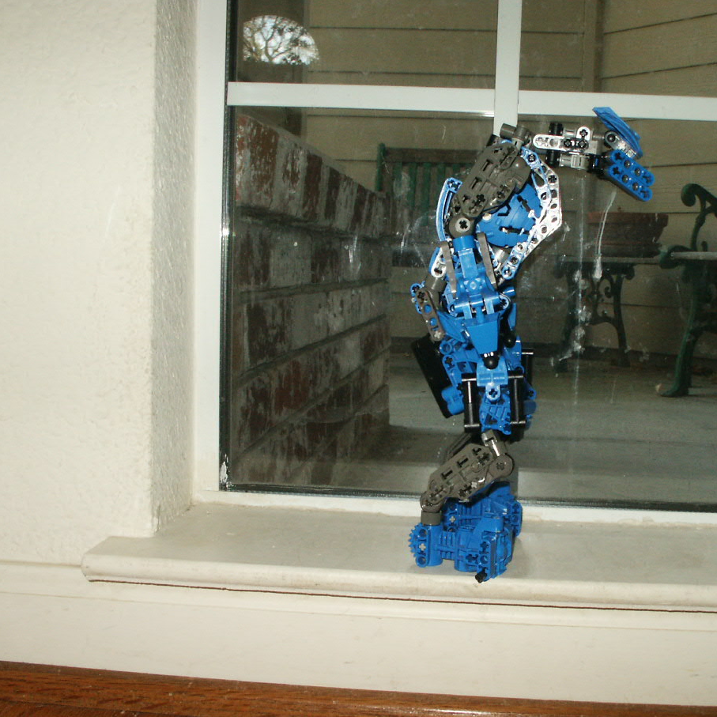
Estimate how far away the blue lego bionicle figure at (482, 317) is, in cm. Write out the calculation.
Opposite edges: (600, 107), (420, 567)
Real size ≈ 30.3 cm
Apparent size = sqrt((600 - 420)^2 + (567 - 107)^2) = 494 px
Focal length ≈ 1020 px
Distance from the camera = focal length * real size / apparent size = 1020 * 30.3 / 494 = 62.6 cm
